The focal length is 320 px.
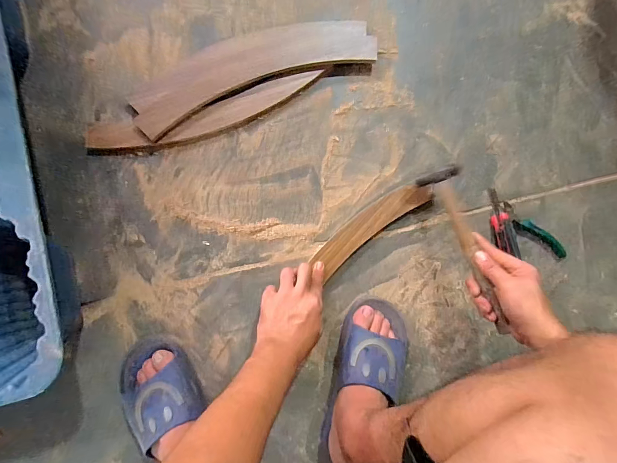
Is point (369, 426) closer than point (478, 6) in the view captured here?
Yes

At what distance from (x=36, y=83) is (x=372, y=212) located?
2.015 ft

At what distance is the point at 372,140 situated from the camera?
1.964 feet

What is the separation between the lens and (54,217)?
54.5 centimetres

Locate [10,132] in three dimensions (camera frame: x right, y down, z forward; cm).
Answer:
(-38.5, -12.9, 42.0)

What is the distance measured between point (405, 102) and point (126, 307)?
0.615 metres

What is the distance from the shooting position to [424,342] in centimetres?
58.4

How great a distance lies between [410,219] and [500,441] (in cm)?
42.7

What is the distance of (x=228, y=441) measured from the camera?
29.2 cm

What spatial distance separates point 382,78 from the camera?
1.969ft

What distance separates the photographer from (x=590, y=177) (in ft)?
2.069

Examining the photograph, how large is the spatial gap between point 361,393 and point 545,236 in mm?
450

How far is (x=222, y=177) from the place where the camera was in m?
0.574

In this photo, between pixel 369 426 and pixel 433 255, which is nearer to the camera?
pixel 369 426

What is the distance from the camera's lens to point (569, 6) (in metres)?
0.638

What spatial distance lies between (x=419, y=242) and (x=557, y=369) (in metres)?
0.395

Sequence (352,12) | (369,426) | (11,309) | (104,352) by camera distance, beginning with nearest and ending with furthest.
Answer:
(369,426) → (11,309) → (104,352) → (352,12)

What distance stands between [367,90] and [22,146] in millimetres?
534

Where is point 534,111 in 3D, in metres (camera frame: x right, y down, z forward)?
(0.434, -0.231, 0.623)

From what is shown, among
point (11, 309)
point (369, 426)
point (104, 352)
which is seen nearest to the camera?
point (369, 426)

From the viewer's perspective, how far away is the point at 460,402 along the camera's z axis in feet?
0.837

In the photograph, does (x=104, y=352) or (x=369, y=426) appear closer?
(x=369, y=426)

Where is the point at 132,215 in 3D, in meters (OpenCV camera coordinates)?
(-0.303, -0.028, 0.560)
